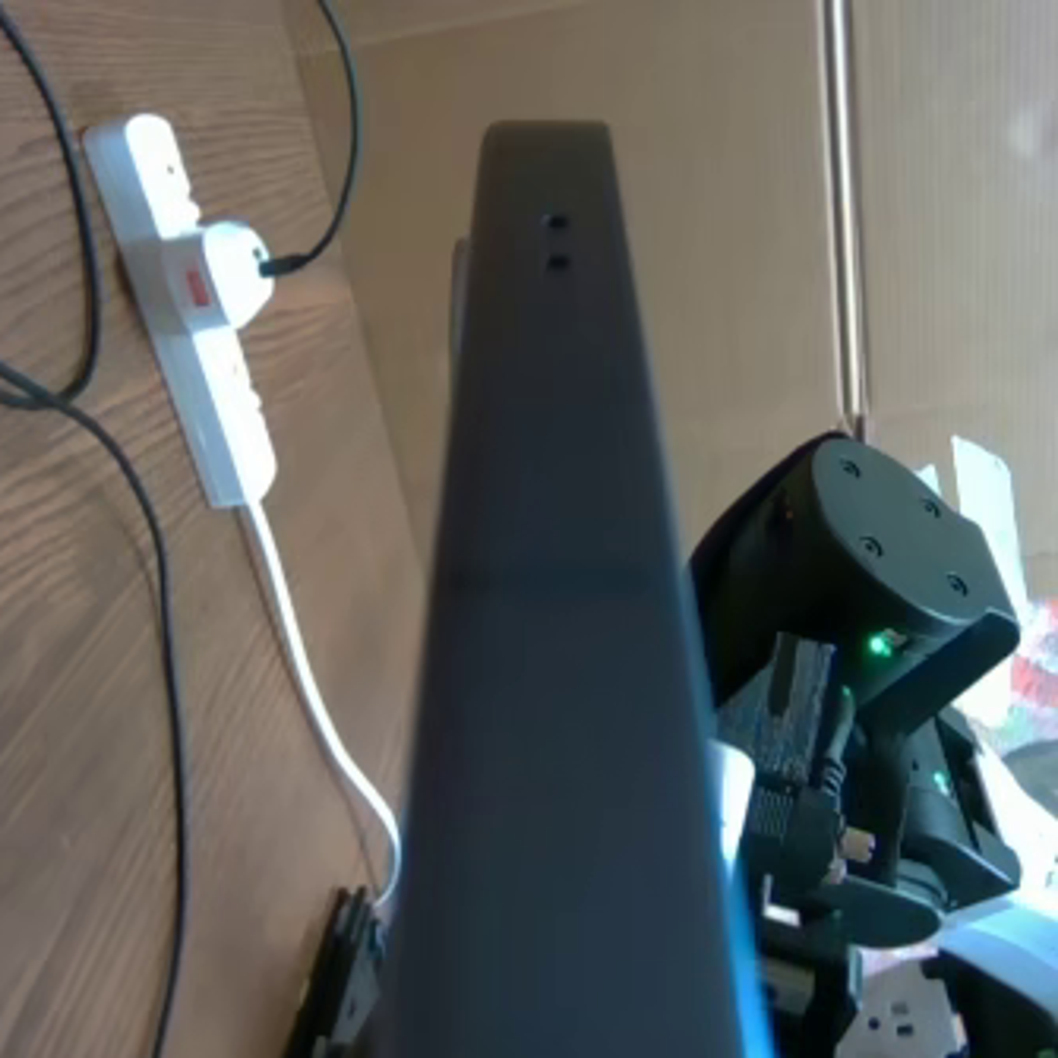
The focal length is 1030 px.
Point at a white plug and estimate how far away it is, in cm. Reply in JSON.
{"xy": [191, 263], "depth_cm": 50.9}
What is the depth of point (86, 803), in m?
0.431
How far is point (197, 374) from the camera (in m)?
0.547
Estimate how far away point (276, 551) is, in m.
0.646
